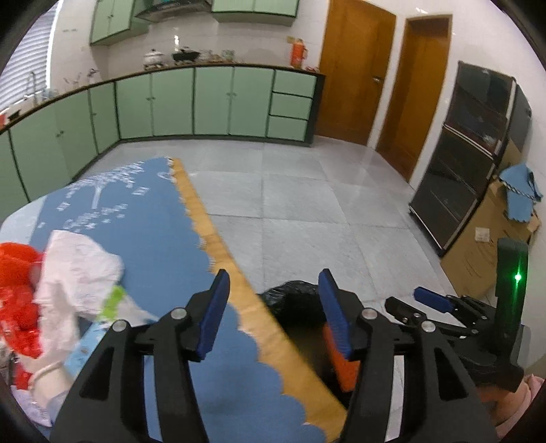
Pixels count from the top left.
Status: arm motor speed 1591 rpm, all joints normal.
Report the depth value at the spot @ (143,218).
Roughly 0.259 m.
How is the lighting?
The room is brightly and fairly evenly lit.
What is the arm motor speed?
The arm motor speed is 1591 rpm.
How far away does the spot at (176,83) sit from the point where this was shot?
Roughly 1.466 m.
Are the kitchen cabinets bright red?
No, they're pale green.
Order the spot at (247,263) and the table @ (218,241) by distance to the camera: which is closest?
The table @ (218,241).
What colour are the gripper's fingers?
Black.
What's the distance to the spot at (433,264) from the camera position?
Roughly 0.967 m.
